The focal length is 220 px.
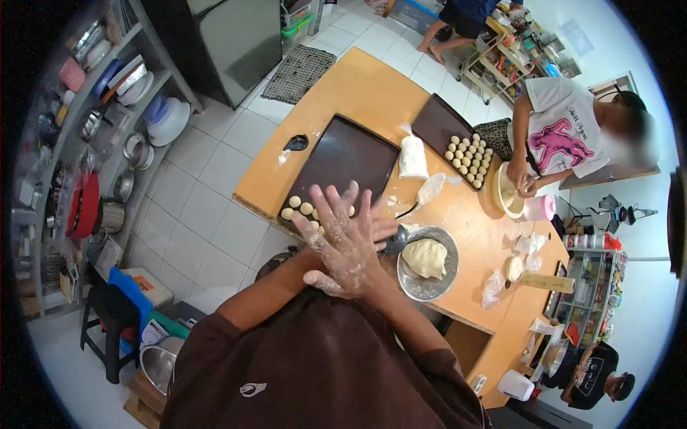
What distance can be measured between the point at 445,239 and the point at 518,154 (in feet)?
1.568

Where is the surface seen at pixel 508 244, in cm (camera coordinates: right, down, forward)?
(71.9, 10.0, 79.6)

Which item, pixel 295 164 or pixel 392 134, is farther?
pixel 392 134

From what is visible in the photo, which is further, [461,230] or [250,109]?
[250,109]

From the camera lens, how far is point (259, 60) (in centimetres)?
122.1

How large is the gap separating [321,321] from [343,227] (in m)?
0.153

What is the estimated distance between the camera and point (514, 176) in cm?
66.7

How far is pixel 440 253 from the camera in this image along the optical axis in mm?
623

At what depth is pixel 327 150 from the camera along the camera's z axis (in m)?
0.629

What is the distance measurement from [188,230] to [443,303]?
1.474 metres

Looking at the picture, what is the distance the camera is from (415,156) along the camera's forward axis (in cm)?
65.2

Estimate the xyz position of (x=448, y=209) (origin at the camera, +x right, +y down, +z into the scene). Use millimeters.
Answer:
(350, -47, 715)

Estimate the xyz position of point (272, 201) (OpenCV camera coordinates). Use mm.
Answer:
(-210, -58, 580)

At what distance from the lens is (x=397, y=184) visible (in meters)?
0.678

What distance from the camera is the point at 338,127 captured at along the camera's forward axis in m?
0.628

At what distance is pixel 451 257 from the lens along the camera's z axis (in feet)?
2.090

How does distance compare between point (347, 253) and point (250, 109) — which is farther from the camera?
point (250, 109)

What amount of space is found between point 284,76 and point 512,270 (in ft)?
6.067

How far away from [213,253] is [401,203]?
44.78 inches

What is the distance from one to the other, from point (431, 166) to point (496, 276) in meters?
0.512

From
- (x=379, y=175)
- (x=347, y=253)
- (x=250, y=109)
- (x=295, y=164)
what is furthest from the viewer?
(x=250, y=109)

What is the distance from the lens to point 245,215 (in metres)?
1.194

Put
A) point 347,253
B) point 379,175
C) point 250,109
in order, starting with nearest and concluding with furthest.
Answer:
point 347,253 → point 379,175 → point 250,109
